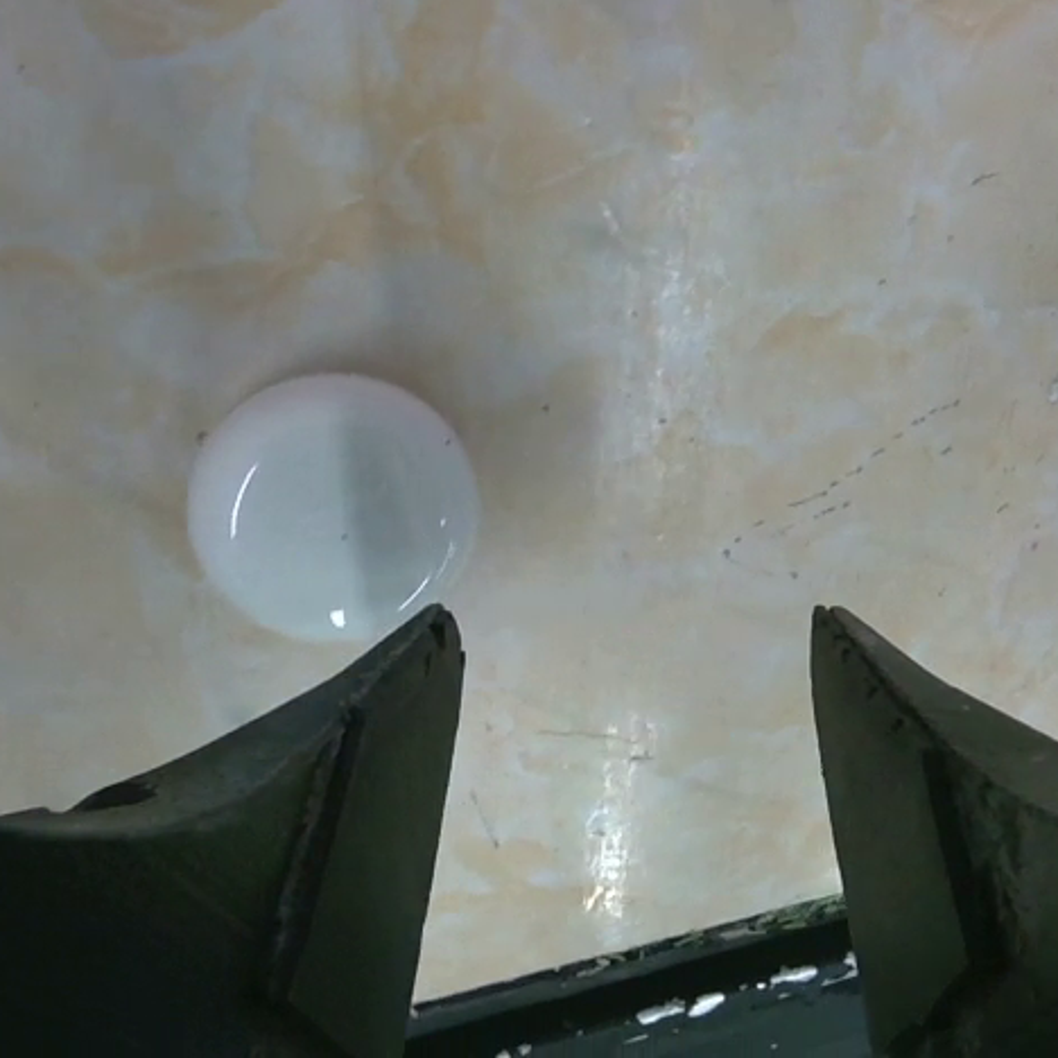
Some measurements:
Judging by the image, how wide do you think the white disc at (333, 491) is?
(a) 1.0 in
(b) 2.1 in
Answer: (b) 2.1 in
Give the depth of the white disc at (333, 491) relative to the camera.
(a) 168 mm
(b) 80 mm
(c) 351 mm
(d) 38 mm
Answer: (a) 168 mm
